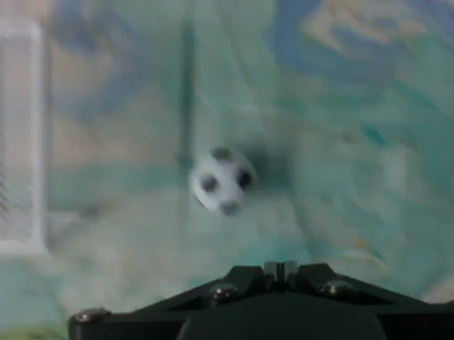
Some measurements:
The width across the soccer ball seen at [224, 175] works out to 3 cm.
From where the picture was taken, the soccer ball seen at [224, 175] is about 31 cm away.
